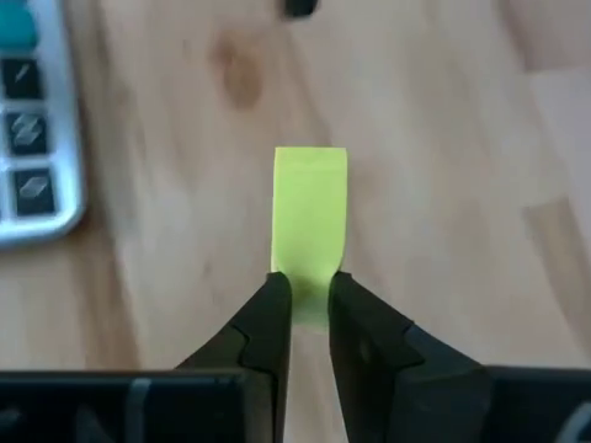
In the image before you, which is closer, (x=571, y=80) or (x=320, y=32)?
(x=320, y=32)

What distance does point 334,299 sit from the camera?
8.9 centimetres

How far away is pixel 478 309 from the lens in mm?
178

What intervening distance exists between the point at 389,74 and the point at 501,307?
121mm

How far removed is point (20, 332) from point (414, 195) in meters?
0.165

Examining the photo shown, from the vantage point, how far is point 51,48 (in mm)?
147

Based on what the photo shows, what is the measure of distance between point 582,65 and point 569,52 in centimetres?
1.1

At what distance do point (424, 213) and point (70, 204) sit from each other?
14.4 cm

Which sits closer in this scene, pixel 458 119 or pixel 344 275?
pixel 344 275

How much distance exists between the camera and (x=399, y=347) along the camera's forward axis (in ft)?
0.216

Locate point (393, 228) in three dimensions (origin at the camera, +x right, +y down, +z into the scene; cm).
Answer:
(4.3, 0.3, 17.7)

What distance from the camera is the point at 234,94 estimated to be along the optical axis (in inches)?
6.86

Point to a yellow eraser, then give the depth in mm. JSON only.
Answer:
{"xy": [309, 215], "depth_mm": 103}

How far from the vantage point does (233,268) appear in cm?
15.5

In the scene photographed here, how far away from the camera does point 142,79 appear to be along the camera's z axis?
0.165 meters

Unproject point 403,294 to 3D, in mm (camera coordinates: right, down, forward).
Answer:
(45, 31, 170)

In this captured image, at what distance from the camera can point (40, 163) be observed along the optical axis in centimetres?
13.3
